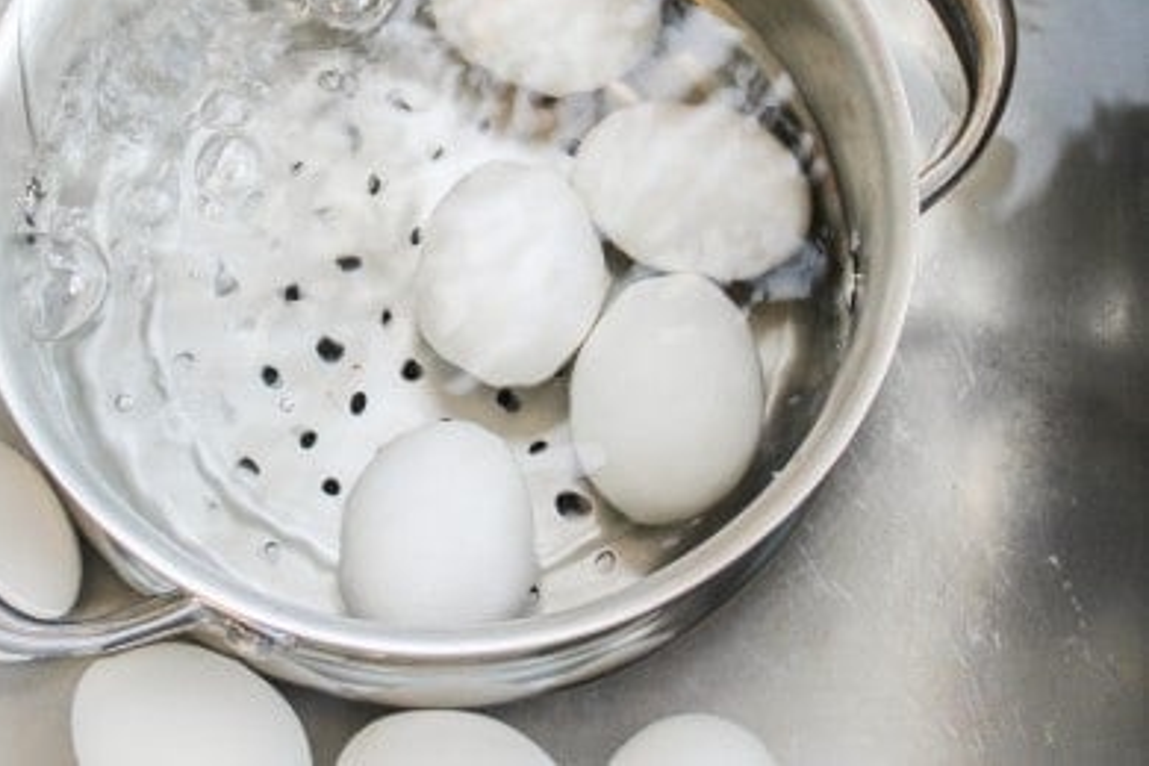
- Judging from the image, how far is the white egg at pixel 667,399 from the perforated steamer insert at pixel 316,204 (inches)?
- 4.5 in.
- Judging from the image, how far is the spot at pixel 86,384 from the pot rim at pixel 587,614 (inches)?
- 5.6 in.
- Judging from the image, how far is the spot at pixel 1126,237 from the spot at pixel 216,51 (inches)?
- 9.2 in.
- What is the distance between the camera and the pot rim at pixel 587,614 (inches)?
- 22.4 in.
